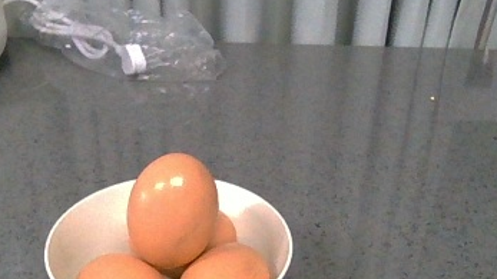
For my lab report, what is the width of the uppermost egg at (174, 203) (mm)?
The estimated width of the uppermost egg at (174, 203) is 43 millimeters.
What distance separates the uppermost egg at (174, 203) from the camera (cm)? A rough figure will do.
The uppermost egg at (174, 203) has a depth from the camera of 26 centimeters.
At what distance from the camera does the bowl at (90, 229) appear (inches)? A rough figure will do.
The range from the camera to the bowl at (90, 229) is 12 inches.
